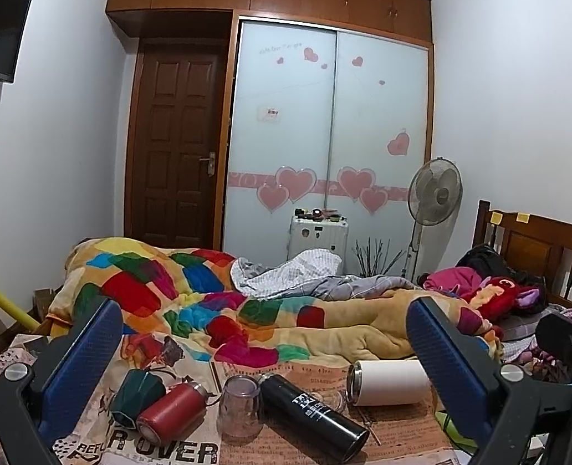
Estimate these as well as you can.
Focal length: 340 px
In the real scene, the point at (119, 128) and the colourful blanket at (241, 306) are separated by 241.2cm, point to point.
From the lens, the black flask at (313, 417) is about 44.4cm away.
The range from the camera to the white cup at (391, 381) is 51.5cm.
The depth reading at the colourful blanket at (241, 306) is 105.3cm.
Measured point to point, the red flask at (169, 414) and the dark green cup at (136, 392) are 6.4cm apart.
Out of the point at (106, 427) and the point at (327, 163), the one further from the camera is the point at (327, 163).
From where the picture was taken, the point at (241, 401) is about 44.8cm away.
